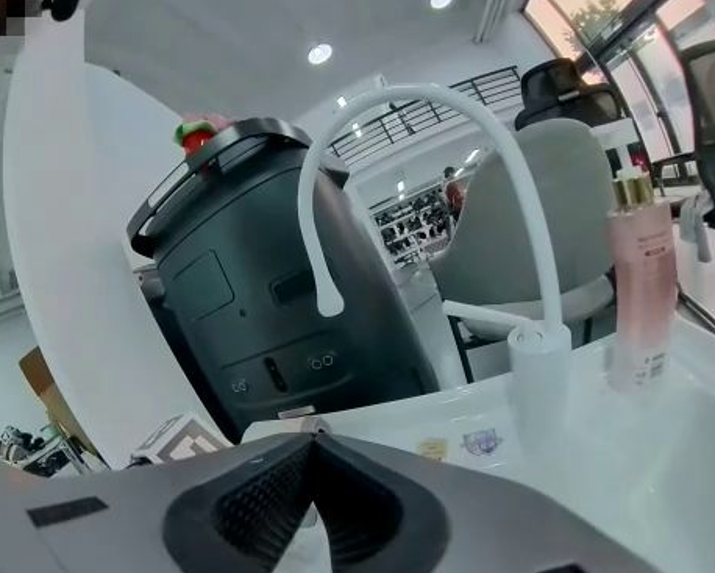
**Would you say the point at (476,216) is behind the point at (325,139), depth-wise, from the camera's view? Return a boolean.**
true

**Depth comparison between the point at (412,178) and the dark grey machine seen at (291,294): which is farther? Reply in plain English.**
The point at (412,178) is the farther one.

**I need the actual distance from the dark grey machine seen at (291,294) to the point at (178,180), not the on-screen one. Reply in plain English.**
319 mm or so.

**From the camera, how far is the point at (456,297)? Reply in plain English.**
It's about 544 mm away.

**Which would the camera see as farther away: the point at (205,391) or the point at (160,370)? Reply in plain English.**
The point at (205,391), it's more distant.

